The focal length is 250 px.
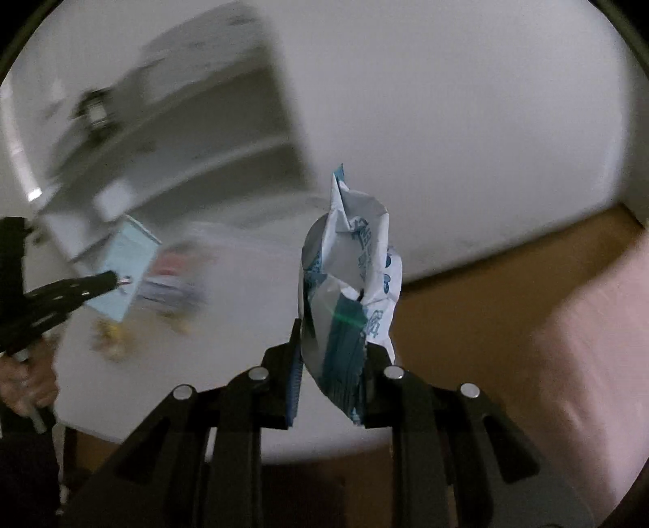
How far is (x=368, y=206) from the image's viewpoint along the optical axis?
13.3 cm

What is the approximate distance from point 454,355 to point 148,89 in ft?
3.798

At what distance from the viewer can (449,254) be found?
0.904 metres

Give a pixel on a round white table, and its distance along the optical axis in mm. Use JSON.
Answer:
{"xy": [259, 308], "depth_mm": 291}

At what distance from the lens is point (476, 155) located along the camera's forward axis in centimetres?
57.5

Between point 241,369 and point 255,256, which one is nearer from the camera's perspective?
point 241,369

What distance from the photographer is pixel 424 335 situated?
2.786ft

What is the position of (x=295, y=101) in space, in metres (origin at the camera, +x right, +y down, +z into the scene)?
(-0.060, -0.304, 0.386)

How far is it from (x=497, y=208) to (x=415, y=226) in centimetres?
38.5

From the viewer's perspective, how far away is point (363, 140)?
1.576ft

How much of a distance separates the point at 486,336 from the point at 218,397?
963 millimetres

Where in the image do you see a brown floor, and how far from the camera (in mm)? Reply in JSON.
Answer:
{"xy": [466, 293], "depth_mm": 929}

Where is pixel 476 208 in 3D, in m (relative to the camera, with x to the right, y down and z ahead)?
(0.521, -0.202, 0.743)

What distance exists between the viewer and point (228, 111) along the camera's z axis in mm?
465

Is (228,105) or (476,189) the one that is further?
(476,189)

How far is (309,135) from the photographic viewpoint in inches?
17.19

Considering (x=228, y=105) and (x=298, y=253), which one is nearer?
(x=298, y=253)

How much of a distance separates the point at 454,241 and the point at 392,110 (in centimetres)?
58.1

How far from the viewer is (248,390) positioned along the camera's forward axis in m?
0.066
